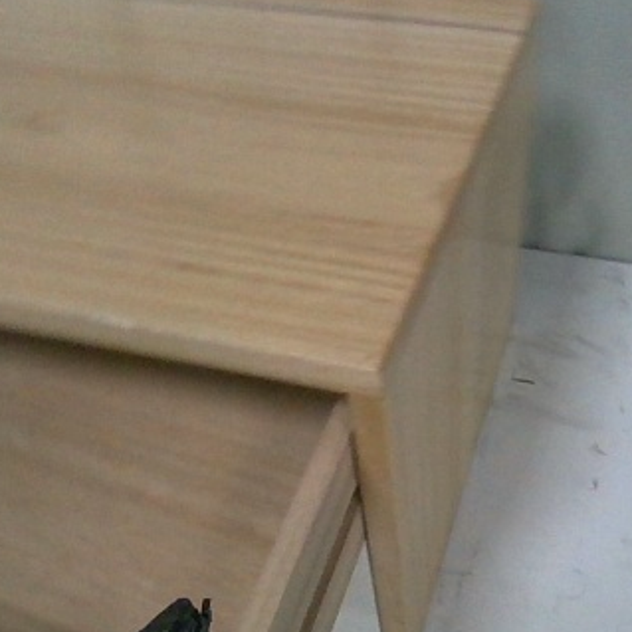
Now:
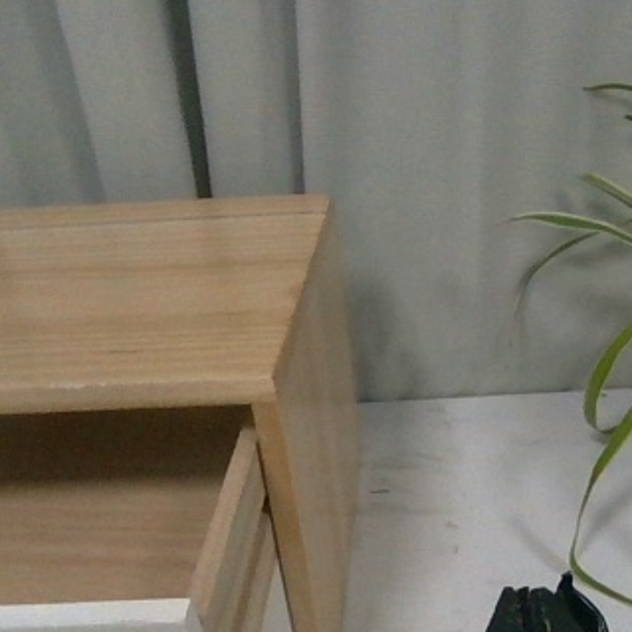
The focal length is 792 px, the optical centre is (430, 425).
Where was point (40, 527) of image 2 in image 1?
[101, 437]
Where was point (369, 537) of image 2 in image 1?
[498, 443]
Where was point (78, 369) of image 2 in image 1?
[133, 292]
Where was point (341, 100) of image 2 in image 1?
out of view
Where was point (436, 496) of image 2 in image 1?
[589, 403]
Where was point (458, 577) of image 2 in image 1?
[590, 523]
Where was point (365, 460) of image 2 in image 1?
[516, 334]
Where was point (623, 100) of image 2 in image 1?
out of view
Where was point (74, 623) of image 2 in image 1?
out of view
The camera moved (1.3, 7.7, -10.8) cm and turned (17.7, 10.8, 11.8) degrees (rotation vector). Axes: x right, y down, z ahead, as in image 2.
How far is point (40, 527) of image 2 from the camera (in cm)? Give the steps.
In image 1: (101, 437)
Lens distortion: small
Corrected for the turn = (101, 437) rotated by (-17.7, -10.8, -11.8) degrees = (-85, 805)
Shift in y = 805 - 527 = 278 px
Pixels from centre = 805 - 425 = 380 px
Depth = (focal length · move down - pixels from centre · move ahead) / shift = (792 · 7.7 - 380 · (-10.8)) / 278 = (6098.4 - (-4104)) / 278 = 10202.4 / 278 = 36.7 cm
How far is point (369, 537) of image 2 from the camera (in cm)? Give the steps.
In image 1: (498, 443)
Lens distortion: small
Corrected for the turn = (498, 443) rotated by (-17.7, -10.8, -11.8) degrees = (377, 697)
Shift in y = 697 - 537 = 160 px
Pixels from centre = 697 - 425 = 272 px
Depth = (focal length · move down - pixels from centre · move ahead) / shift = (792 · 7.7 - 272 · (-10.8)) / 160 = (6098.4 - (-2937.6)) / 160 = 9036 / 160 = 56.5 cm
